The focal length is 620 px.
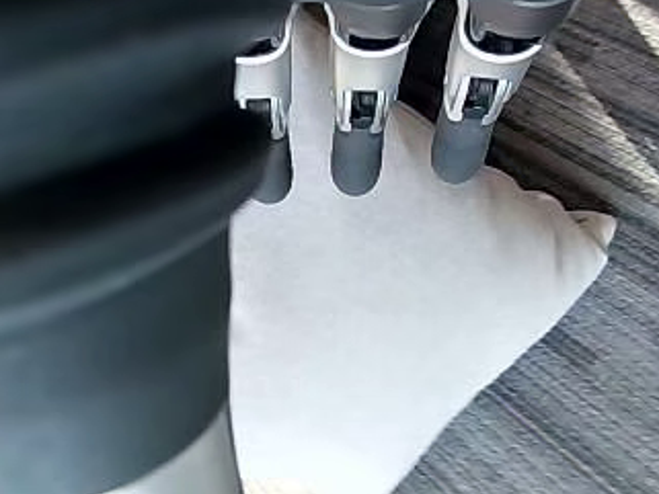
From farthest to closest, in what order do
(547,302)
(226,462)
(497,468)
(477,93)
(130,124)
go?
(497,468), (547,302), (477,93), (226,462), (130,124)

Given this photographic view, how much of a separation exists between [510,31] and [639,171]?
0.452 metres

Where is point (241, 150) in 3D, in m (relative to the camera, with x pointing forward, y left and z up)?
(0.063, 0.009, 0.010)

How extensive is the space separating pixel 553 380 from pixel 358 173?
1.405 feet

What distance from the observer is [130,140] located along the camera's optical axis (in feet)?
0.175

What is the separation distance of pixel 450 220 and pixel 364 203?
2.80 inches

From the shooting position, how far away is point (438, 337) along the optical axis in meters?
0.451

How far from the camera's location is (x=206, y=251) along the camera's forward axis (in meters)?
0.064

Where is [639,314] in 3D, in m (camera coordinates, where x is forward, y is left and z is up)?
(0.516, -0.255, -0.056)

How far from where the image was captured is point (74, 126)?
0.160ft

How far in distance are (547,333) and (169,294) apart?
544 millimetres

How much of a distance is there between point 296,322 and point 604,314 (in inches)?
11.26

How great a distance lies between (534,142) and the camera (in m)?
0.565

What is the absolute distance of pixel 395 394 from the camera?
47.5cm

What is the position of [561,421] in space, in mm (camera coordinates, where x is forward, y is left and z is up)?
(550, -203, -153)

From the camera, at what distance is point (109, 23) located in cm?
4.6

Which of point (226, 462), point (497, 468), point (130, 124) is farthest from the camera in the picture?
point (497, 468)

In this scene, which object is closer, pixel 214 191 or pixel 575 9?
pixel 214 191

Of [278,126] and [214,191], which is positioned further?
[278,126]

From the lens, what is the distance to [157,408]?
0.207ft

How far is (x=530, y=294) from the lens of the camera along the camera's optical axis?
473 mm

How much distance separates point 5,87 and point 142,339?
0.027 metres
